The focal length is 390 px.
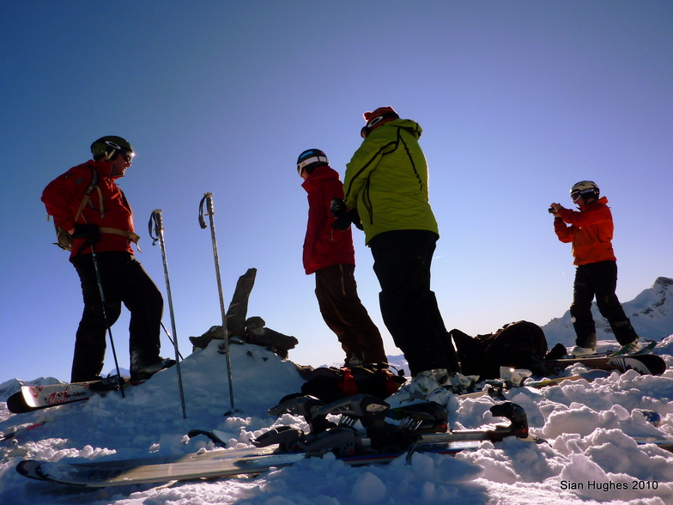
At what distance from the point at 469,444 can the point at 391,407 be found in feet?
2.79

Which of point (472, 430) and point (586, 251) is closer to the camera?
point (472, 430)

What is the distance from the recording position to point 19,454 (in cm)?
218

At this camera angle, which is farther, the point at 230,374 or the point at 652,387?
the point at 230,374

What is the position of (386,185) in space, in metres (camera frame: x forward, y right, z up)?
(3.10, 0.40, 0.53)

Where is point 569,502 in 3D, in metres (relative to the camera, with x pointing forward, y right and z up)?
(1.05, 0.63, -0.67)

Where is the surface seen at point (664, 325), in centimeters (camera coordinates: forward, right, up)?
(1380, 1163, -260)

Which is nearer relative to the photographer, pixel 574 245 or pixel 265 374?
pixel 265 374

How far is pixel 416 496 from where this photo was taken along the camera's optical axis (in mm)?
1117

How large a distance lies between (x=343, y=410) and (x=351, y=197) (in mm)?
2011

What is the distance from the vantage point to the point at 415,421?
1693mm

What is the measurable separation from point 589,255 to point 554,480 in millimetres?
5307

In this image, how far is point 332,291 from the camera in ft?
14.9

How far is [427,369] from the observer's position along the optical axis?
2.79 metres

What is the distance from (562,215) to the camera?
5.73 m

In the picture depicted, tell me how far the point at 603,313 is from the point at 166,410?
566 centimetres

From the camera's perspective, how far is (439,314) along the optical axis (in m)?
3.46

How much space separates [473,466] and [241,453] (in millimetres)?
1005

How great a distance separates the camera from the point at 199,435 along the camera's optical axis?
2.37 metres

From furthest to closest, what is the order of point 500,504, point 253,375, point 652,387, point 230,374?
point 253,375, point 230,374, point 652,387, point 500,504

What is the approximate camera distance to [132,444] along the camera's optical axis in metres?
2.43

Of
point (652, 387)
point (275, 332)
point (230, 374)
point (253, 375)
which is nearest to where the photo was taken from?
point (652, 387)

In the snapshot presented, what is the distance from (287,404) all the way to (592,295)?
17.9 ft
